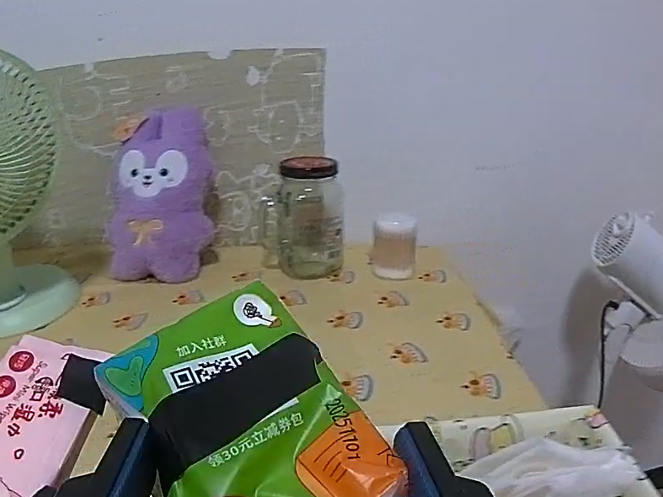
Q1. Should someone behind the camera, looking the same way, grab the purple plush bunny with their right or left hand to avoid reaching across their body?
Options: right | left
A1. left

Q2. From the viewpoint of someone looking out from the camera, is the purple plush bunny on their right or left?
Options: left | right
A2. left

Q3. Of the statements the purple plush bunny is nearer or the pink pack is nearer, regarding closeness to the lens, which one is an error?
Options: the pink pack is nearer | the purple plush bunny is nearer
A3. the purple plush bunny is nearer

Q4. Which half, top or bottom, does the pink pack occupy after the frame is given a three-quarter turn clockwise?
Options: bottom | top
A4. bottom

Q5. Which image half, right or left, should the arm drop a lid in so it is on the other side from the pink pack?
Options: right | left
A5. right

